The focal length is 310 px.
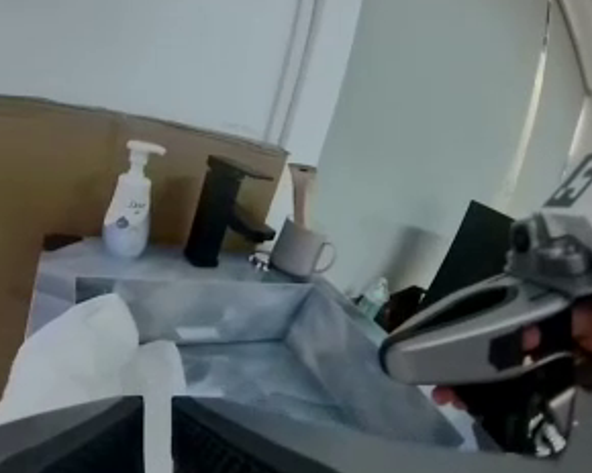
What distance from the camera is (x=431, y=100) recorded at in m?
1.178

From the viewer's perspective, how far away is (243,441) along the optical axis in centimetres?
7.4

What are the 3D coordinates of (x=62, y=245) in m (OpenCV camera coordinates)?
(-0.329, 0.012, 0.354)

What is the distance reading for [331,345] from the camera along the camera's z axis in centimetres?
53.5

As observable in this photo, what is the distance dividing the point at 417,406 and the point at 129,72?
63.7 centimetres

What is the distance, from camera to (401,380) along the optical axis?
0.179 meters

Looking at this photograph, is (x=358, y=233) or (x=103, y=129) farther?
(x=358, y=233)

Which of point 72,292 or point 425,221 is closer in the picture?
point 72,292

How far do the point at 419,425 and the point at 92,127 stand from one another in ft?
2.065

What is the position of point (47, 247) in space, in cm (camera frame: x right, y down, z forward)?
(-34.0, 1.5, 33.4)

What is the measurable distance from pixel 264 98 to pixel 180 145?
0.192 m

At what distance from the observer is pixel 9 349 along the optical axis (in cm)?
40.4

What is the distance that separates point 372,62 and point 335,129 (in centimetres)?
24.4

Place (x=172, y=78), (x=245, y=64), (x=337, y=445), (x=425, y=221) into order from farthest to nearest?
(x=425, y=221) → (x=245, y=64) → (x=172, y=78) → (x=337, y=445)

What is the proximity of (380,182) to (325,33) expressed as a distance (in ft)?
2.270

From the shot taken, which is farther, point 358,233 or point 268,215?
point 358,233

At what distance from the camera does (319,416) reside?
1.509 ft

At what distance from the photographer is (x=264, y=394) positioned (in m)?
0.456

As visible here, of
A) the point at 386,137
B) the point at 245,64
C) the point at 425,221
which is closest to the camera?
the point at 245,64

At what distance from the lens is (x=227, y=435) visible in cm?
7.7

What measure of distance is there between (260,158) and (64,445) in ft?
1.810

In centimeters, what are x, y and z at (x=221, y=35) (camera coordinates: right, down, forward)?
(-9.9, -34.1, 46.5)

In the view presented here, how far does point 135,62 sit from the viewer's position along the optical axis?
39.4 centimetres
